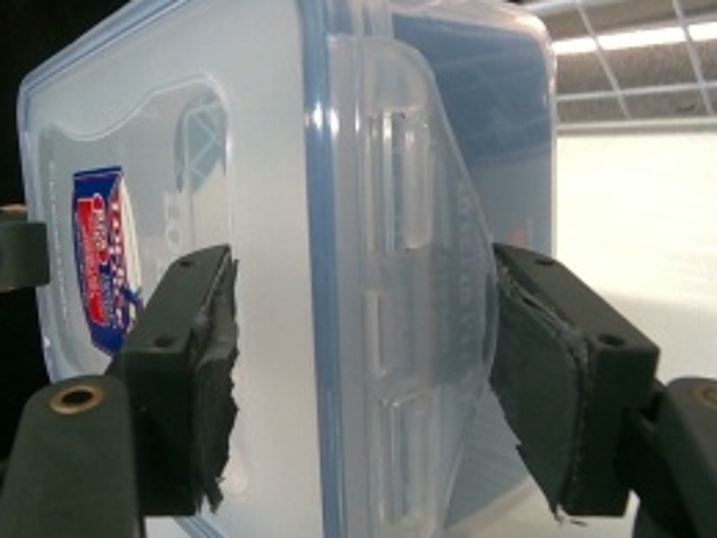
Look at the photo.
Which is the far one, the container near (279, 271) or the spot at (486, 445)?
The spot at (486, 445).
Of the spot at (238, 230) and the spot at (359, 332), which is a longer way from the camera?
Probably the spot at (238, 230).
Work out how far the spot at (423, 128) is from the camera's viewpoint. A rough figure will do.
92 millimetres or so.
camera to the spot at (260, 6) distance pls
A rough figure will do.
It's roughly 97 millimetres from the lens.
what is distance of the spot at (329, 280) to the camera
A rough figure will do.
Roughly 88 millimetres.
